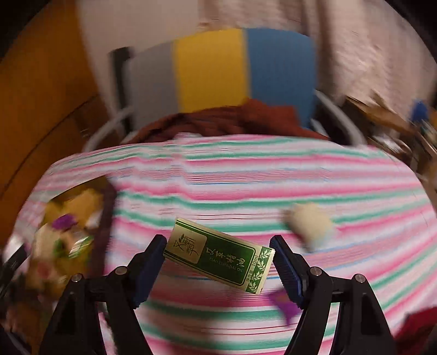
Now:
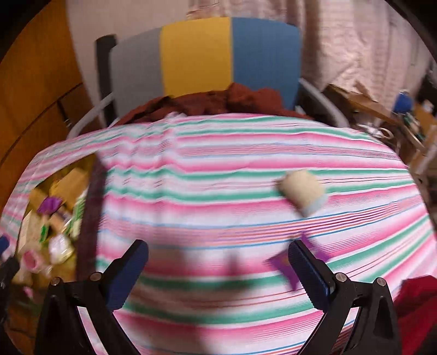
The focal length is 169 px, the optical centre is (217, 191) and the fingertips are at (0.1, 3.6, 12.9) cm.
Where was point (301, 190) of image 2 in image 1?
[309, 223]
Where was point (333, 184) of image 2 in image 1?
[345, 213]
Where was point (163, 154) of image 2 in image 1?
[172, 179]
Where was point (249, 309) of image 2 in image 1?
[245, 339]
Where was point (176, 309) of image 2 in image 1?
[177, 331]
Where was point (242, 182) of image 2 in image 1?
[249, 212]
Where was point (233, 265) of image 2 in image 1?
[233, 296]
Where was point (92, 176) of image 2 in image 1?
[105, 199]
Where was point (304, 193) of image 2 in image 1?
[311, 226]
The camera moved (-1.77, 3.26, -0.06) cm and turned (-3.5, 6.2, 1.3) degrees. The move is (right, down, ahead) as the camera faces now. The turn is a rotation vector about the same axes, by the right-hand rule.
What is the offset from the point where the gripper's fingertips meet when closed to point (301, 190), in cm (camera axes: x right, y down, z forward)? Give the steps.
Same point in image 1: (309, 223)
Lens distortion: too large to triangulate
Depth ~ 22.6 cm
Right of the camera ~ 12.4 cm
Down from the camera ~ -0.1 cm
Offset = (right, down, depth) - fingertips = (12.4, -0.1, 22.6) - (0.1, 3.6, 12.9) = (12.3, -3.7, 9.7) cm
If I closed now, would that point be between the fingertips? no
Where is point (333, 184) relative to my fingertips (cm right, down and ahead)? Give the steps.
Same point in image 1: (345, 213)
Lens distortion: too large to triangulate
Depth ~ 27.0 cm
Right of the camera ~ 22.5 cm
Down from the camera ~ -1.4 cm
Offset = (right, down, depth) - fingertips = (22.5, -1.4, 27.0) - (0.1, 3.6, 12.9) = (22.4, -5.0, 14.1) cm
If I closed now, would that point be between the fingertips? no
